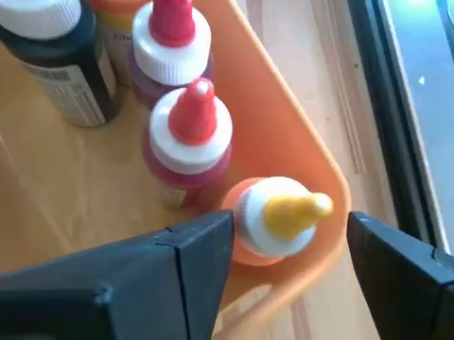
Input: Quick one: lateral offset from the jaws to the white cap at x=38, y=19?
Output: 3.5 inches to the left
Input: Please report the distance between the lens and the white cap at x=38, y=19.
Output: Roughly 4.1 inches
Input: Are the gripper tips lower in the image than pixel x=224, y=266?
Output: No
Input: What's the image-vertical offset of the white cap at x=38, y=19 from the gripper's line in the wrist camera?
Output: 2.7 inches up
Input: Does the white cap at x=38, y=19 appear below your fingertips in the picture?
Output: No
